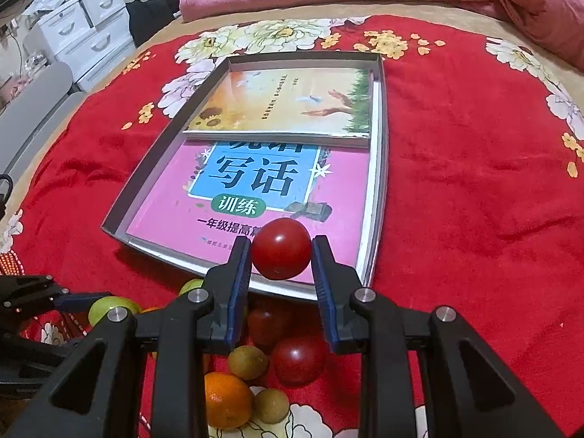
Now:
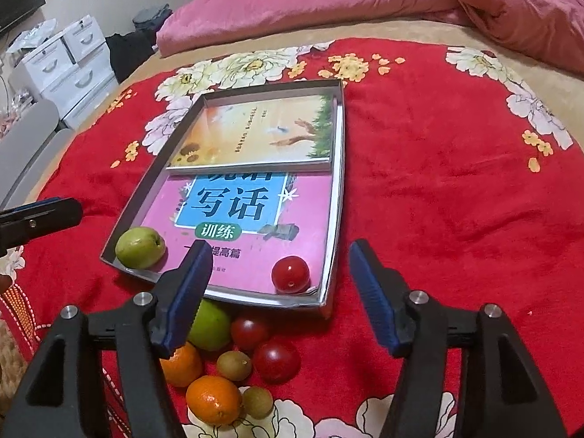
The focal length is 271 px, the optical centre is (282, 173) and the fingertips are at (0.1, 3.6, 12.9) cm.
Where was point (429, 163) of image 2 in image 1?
[470, 152]
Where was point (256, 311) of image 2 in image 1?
[278, 303]
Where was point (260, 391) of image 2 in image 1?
[276, 394]
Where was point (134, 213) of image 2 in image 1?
[143, 179]
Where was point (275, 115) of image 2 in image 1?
[308, 84]
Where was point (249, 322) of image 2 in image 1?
[268, 314]
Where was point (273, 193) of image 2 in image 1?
[304, 167]
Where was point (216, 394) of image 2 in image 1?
[225, 394]
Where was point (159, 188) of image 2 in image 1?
[173, 153]
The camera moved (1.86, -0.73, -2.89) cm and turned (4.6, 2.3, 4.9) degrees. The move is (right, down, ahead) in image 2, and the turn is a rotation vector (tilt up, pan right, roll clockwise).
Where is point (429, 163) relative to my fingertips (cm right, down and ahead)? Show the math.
Same point in image 1: (470, 152)
Lens distortion: too large to triangulate
Estimated depth ~ 24.6 cm
Right of the camera ~ 14.9 cm
Down from the camera ~ -1.0 cm
Offset = (right, down, depth) - fingertips = (14.9, -1.0, 24.6) - (0.1, 3.6, 12.9) = (14.8, -4.6, 11.7) cm
Between the fingers? no
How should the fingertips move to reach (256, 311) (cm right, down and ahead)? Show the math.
Same point in image 1: (278, 303)
Lens distortion: too large to triangulate
Estimated depth ~ 18.4 cm
Right of the camera ~ -2.0 cm
Down from the camera ~ 10.3 cm
Offset = (right, down, depth) - fingertips = (-2.0, 10.3, 18.4) - (0.1, 3.6, 12.9) = (-2.1, 6.7, 5.5) cm
Between the fingers? no
